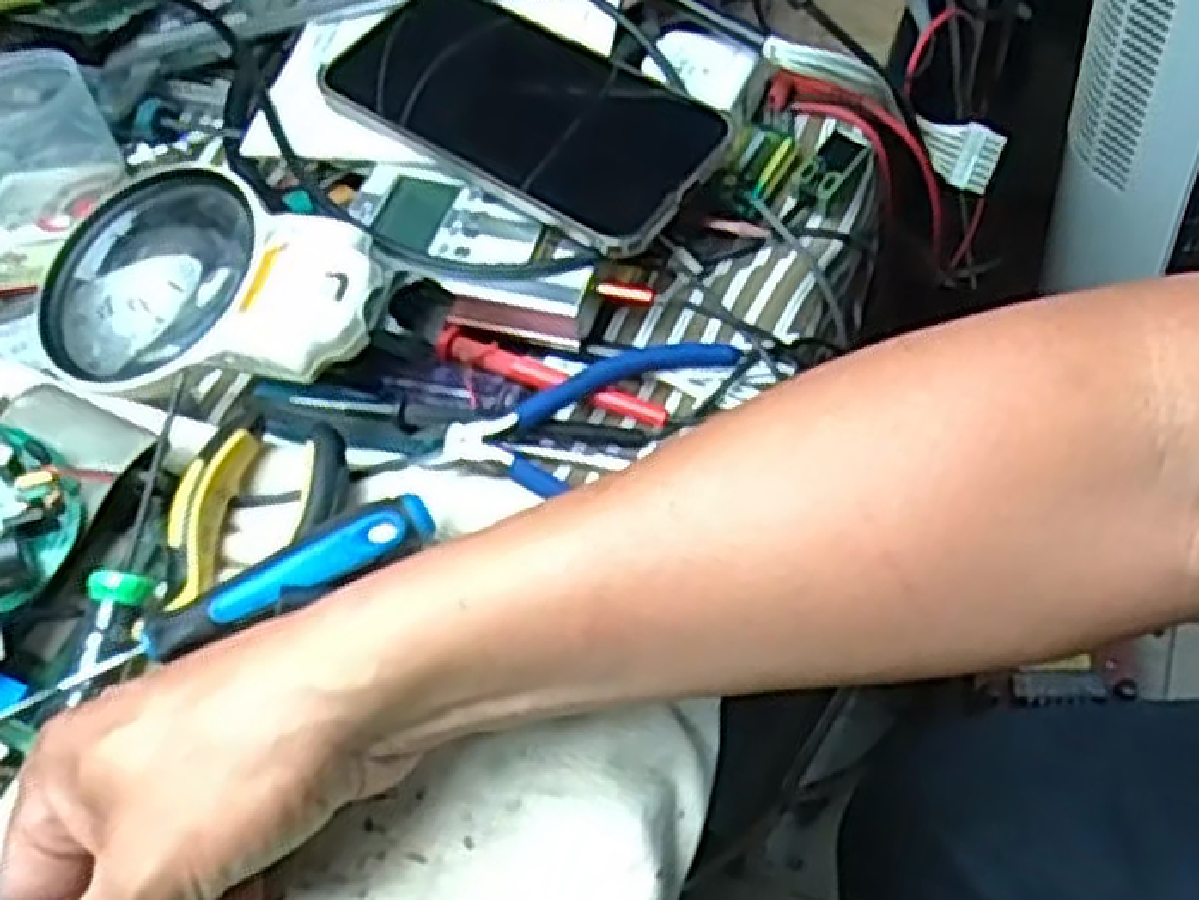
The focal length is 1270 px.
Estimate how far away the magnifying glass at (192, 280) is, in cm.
47.8
